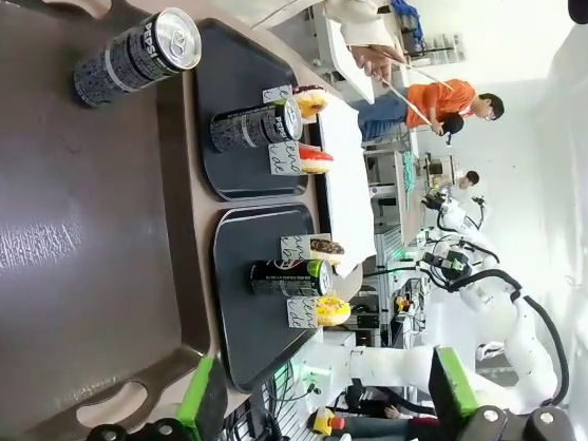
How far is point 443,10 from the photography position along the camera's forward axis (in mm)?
3733

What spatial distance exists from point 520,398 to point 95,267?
1.006 m

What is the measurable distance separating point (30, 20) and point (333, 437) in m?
1.338

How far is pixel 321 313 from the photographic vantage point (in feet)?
2.115

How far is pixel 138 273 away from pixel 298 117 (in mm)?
264

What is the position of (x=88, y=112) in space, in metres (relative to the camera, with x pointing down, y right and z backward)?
(-0.101, -0.188, -0.307)

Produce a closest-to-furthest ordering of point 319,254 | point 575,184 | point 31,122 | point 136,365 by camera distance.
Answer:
point 31,122 → point 136,365 → point 319,254 → point 575,184

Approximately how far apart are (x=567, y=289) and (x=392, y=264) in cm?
220.5

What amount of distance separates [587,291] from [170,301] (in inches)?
144.10

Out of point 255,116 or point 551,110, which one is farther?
point 551,110

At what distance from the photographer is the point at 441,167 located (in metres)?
2.996

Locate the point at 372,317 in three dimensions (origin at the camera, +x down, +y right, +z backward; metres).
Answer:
(0.673, 0.547, -2.585)

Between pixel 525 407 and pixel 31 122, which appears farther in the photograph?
pixel 525 407

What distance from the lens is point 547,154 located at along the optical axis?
11.220ft

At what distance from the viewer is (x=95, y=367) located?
0.956 ft

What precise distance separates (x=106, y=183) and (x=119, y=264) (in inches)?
3.03

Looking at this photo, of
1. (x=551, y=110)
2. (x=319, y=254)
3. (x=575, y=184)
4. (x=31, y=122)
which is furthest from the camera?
(x=551, y=110)

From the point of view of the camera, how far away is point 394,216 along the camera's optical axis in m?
2.664

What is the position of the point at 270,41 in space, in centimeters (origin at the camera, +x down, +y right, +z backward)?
(-33.7, -4.4, -66.9)

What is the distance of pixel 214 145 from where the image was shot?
489mm

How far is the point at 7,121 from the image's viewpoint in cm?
23.0

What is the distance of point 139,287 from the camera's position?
13.95 inches

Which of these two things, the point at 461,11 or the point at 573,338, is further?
the point at 461,11
